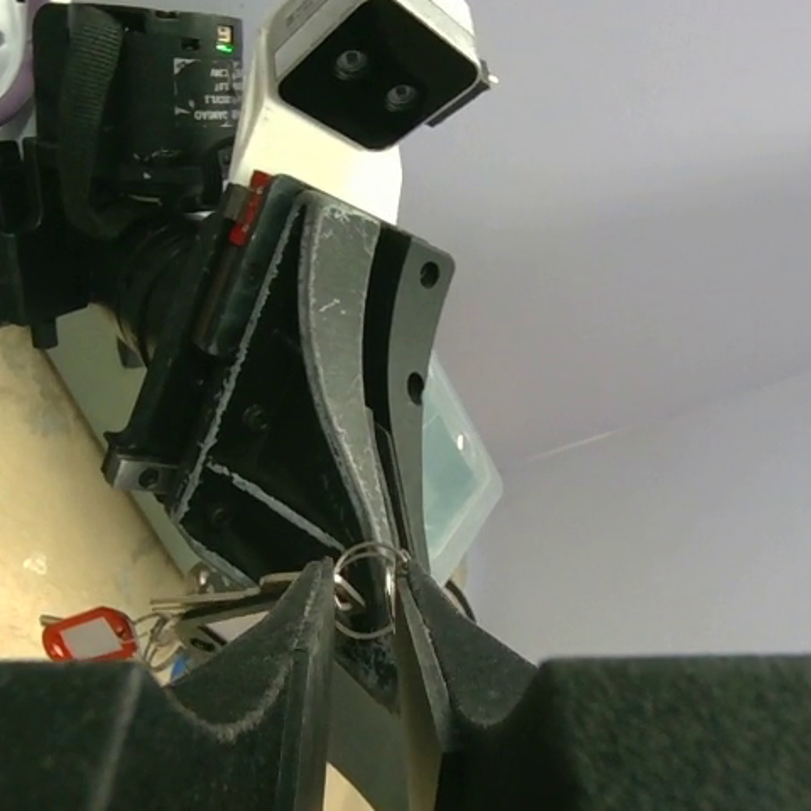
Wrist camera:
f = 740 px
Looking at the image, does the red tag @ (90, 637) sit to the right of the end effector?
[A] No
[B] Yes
[A] No
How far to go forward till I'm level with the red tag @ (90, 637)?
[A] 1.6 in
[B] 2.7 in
[A] 1.6 in
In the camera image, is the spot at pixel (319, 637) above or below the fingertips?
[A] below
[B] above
[A] below
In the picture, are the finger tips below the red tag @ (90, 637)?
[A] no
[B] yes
[A] no
